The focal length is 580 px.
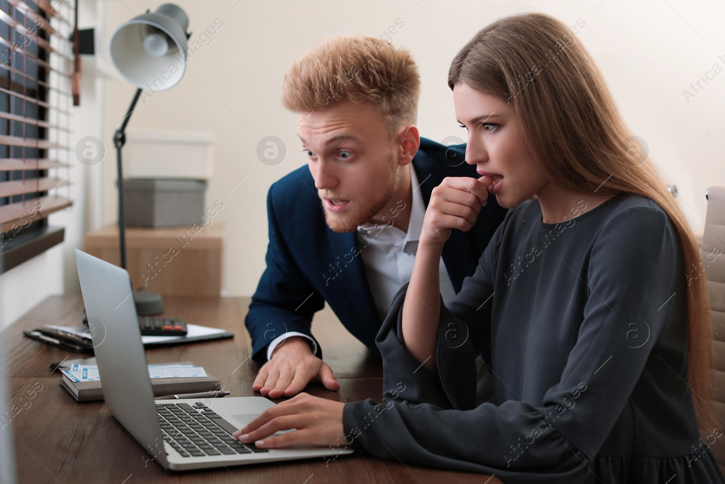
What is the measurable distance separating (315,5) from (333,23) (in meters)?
0.13

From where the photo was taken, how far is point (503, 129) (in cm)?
93

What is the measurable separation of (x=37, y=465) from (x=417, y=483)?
0.47m

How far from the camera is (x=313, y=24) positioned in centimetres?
302

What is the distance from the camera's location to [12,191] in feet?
4.51

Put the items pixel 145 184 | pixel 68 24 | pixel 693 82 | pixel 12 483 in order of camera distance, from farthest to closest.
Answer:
1. pixel 693 82
2. pixel 145 184
3. pixel 68 24
4. pixel 12 483

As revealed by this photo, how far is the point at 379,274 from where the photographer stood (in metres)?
1.51

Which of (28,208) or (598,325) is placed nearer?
(598,325)

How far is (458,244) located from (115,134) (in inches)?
45.0

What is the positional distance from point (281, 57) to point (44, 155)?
1415 mm

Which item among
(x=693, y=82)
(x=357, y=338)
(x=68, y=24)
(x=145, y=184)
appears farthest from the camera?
(x=693, y=82)

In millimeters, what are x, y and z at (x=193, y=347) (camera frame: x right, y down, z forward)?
(-398, 247, 1372)

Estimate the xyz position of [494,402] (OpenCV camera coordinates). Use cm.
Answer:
(27, 32, 117)

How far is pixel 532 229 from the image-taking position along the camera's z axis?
107 cm

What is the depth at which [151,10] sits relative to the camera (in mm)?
2904

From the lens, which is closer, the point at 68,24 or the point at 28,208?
the point at 28,208

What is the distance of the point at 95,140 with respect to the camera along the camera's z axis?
2.69 metres

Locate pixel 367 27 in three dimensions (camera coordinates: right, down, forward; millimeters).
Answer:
(25, -1126, 3062)

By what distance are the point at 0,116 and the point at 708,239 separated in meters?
1.52

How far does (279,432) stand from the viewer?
2.59 feet

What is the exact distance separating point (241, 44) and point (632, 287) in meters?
2.63

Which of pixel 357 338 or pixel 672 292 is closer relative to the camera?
pixel 672 292

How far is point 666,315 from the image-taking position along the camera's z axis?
818 millimetres
